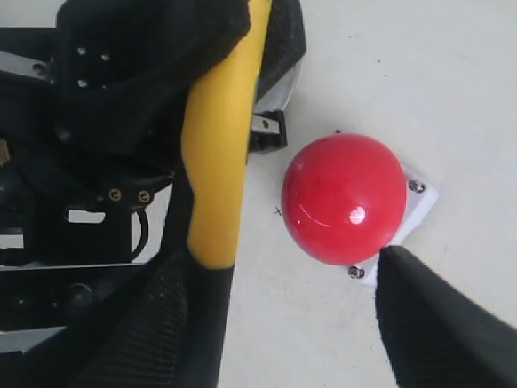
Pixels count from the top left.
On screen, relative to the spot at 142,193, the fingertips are lower.
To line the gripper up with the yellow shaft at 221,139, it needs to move 16 mm to the left.
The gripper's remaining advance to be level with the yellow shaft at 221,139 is 11 mm.
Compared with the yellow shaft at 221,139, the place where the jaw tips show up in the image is lower.
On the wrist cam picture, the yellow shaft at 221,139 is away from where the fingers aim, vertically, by 37 mm up.
